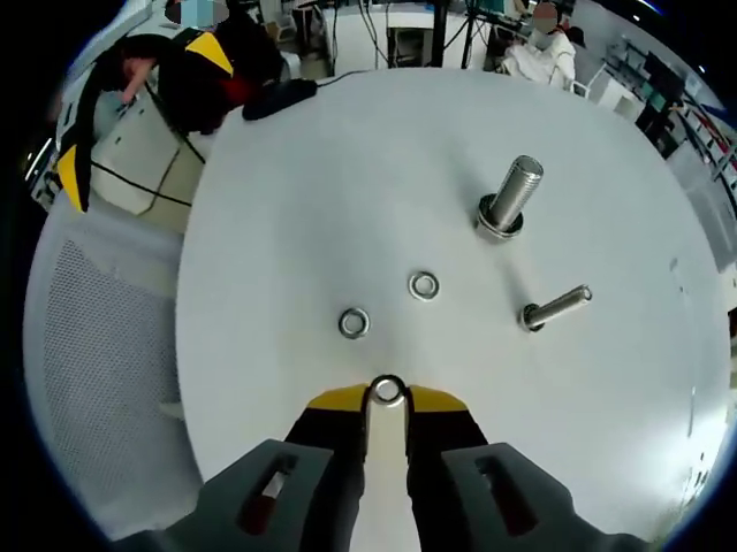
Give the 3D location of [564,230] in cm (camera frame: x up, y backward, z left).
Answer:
(4.5, -16.8, -16.6)

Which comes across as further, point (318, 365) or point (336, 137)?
point (336, 137)

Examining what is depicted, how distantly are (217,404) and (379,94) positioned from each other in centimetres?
36.9

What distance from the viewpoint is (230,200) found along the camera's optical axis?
0.195m

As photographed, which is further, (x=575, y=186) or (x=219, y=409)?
(x=575, y=186)

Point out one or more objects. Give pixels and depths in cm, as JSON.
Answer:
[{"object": "large upright bolt", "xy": [510, 196], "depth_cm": 12.4}, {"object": "small washer", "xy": [388, 391], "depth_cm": 13.0}, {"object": "small upright bolt", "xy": [556, 308], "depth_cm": 10.8}]

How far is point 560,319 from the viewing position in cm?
14.1

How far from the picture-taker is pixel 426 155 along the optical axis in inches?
7.85

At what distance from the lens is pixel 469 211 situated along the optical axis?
0.175 meters

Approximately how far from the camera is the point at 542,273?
0.155 meters

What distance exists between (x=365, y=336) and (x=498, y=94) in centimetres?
38.7

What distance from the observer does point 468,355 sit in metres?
0.138

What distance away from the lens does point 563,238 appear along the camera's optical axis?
164 millimetres

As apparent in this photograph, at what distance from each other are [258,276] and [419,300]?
0.115 m

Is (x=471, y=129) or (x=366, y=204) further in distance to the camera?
(x=471, y=129)

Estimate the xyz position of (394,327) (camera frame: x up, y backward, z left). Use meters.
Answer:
(-0.028, -0.147, -0.010)

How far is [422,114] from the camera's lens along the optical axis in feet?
0.746

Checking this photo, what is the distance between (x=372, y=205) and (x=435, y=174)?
0.064 metres
